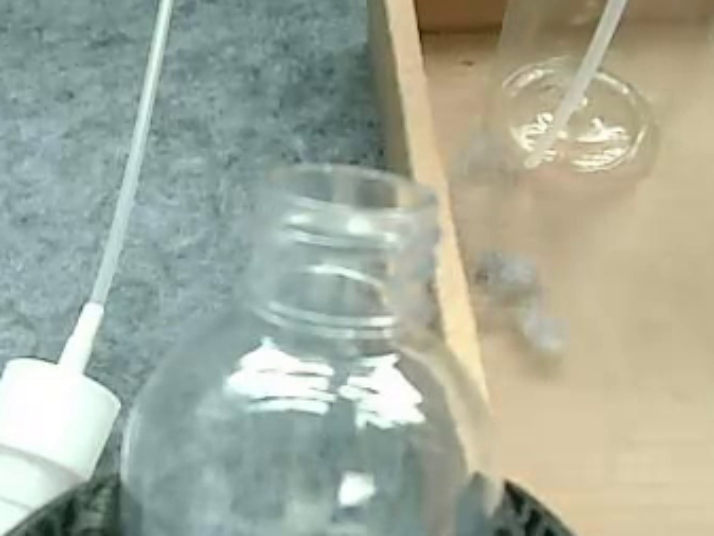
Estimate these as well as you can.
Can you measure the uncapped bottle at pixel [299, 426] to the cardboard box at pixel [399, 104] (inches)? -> Approximately 4.0 inches.
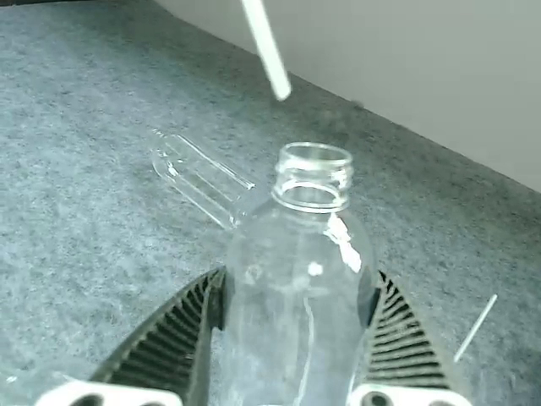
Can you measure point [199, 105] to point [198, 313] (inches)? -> Approximately 13.6 inches.
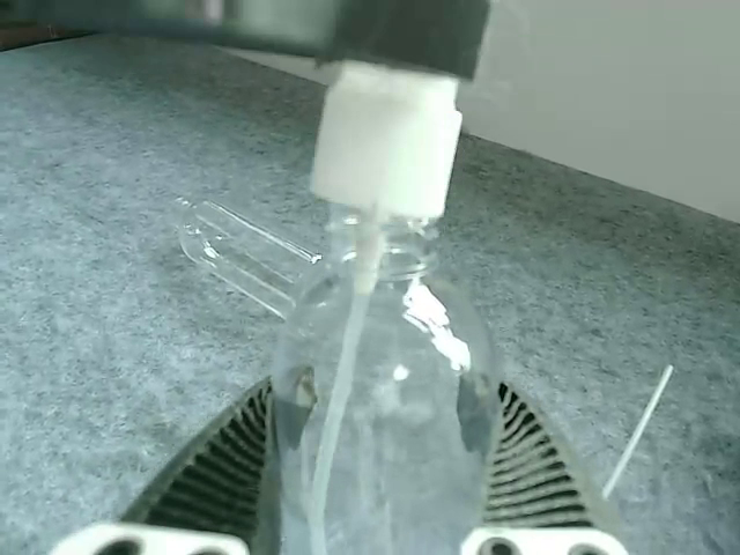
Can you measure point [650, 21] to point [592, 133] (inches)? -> Approximately 3.4 inches.
